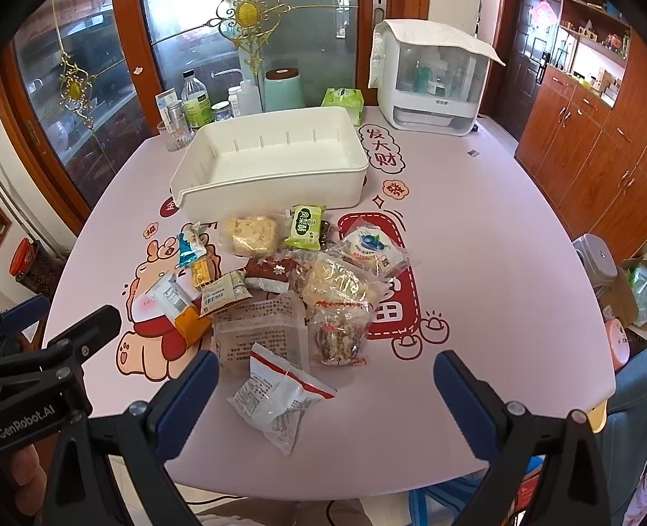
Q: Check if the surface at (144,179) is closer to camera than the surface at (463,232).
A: Nope
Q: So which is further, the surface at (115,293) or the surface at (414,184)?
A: The surface at (414,184)
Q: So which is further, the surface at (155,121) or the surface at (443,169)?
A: The surface at (155,121)
